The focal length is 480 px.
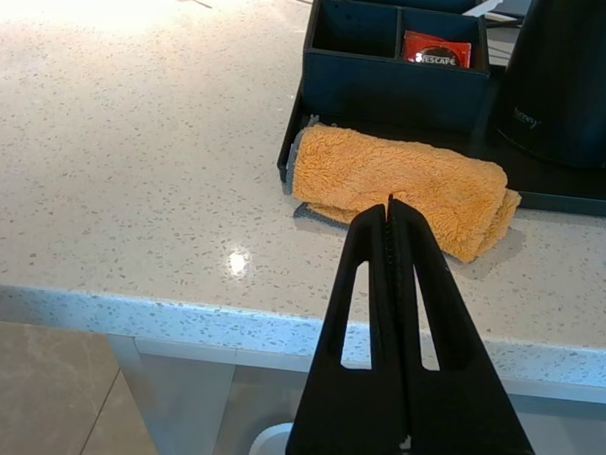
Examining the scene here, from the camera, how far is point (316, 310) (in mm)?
283

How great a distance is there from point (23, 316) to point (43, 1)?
0.445 meters

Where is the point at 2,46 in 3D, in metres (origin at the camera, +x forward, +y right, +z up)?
(0.507, -0.298, 0.180)

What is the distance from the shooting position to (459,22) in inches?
17.61

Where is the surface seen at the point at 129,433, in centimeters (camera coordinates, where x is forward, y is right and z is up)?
(106.2, -37.5, -44.8)

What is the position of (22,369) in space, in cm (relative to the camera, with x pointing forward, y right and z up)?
(115.5, -64.6, -32.8)

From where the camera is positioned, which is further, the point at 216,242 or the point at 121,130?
the point at 121,130

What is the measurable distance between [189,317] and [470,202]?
191 mm

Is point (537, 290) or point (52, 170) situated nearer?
point (537, 290)

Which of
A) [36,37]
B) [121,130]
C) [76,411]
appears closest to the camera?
[121,130]

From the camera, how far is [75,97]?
445 mm

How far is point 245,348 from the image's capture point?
30.1cm

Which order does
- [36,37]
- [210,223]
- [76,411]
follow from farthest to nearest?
[76,411], [36,37], [210,223]

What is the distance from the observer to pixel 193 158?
0.389 m

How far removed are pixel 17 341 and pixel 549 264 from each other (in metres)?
1.260

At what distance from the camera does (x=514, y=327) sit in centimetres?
28.1

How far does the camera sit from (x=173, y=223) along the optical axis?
1.096ft

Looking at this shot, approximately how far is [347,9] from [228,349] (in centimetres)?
34.0

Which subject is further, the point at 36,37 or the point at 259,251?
the point at 36,37

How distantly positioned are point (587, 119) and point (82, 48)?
488 millimetres

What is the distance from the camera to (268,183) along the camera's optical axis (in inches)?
14.50

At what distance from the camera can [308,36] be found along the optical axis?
413mm

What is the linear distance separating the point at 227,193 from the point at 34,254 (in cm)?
12.7
